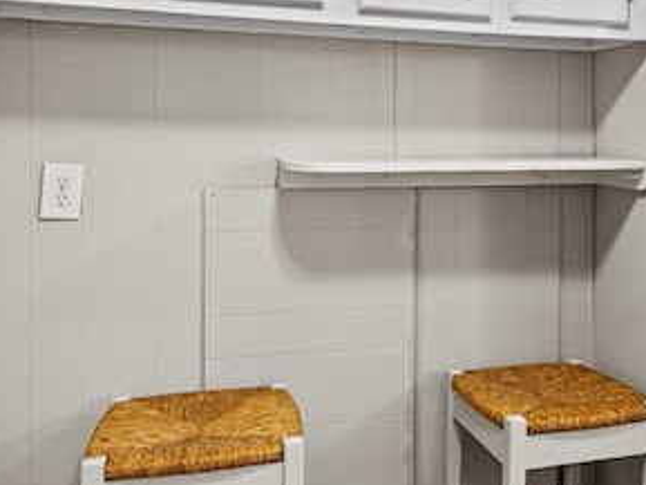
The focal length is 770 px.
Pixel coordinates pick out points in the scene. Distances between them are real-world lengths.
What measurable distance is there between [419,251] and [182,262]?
1.97 ft

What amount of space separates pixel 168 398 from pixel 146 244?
364 millimetres

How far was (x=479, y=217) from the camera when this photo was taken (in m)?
2.11

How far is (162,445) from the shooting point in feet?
5.34

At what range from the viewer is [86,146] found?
193cm

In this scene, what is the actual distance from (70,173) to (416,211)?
33.2 inches

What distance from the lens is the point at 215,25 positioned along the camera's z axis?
184 centimetres

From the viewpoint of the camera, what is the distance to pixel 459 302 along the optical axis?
2116 millimetres

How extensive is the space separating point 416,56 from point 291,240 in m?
0.59

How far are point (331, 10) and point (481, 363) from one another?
1.05 metres

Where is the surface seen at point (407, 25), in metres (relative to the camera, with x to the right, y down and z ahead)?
(0.19, -0.50, 1.74)

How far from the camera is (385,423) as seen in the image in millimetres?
2112

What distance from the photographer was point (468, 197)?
209 centimetres

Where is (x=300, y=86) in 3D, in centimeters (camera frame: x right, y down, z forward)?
(-5, -40, 199)

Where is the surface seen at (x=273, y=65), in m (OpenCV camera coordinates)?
(-0.12, -0.45, 1.97)

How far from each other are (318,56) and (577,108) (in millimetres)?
762

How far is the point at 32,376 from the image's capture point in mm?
1970

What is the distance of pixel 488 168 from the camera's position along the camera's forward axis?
176 cm
